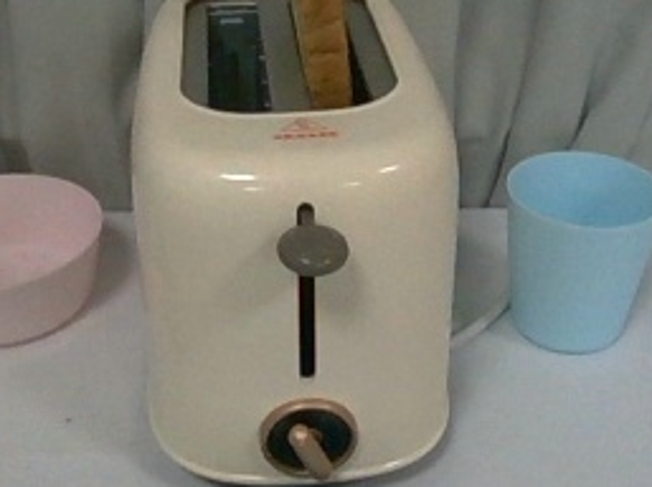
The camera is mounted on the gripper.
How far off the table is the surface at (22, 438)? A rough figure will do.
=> Its height is 0 cm.
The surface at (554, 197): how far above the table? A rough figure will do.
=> Its height is 6 cm.
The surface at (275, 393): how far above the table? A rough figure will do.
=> It's 6 cm up.
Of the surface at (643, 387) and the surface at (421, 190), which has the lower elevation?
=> It's the surface at (643, 387).
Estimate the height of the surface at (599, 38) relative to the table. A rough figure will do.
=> Its height is 12 cm.
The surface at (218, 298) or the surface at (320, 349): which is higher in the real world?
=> It's the surface at (218, 298).
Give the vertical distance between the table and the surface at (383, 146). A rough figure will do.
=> Its height is 16 cm.
